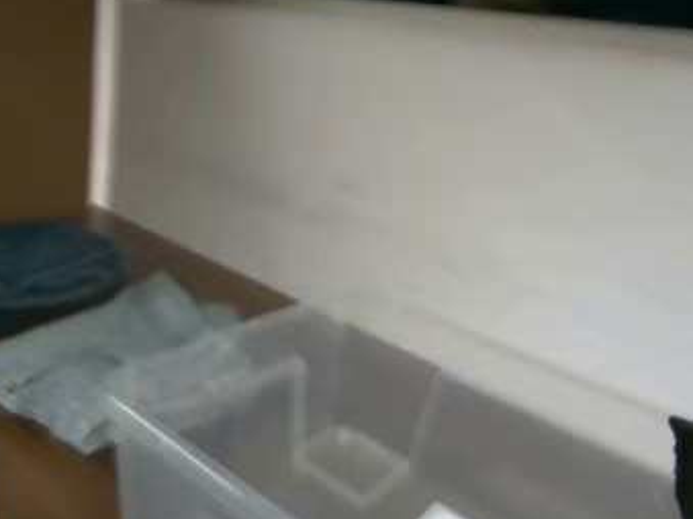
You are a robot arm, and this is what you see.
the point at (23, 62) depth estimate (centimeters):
96.6
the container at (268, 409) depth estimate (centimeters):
50.0
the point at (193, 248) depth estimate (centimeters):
102.3
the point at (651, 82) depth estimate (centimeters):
59.9
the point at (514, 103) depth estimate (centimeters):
67.7
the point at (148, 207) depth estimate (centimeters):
107.9
